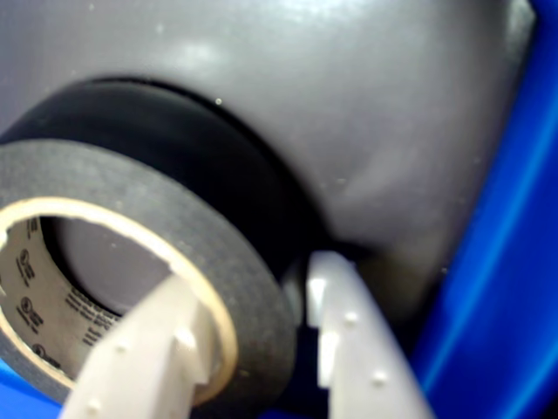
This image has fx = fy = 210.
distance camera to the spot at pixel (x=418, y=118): 9.2 centimetres
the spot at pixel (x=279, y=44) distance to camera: 8.9 centimetres
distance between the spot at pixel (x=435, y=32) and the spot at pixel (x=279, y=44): 6.1 centimetres
